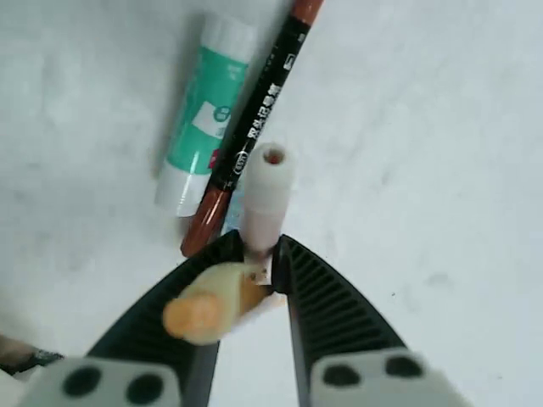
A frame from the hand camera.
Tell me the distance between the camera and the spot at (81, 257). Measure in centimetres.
18.7 cm
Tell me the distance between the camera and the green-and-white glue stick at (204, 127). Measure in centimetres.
14.9 cm
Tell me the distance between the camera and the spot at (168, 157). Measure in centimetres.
15.9 cm
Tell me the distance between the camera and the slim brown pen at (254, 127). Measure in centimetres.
15.7 cm
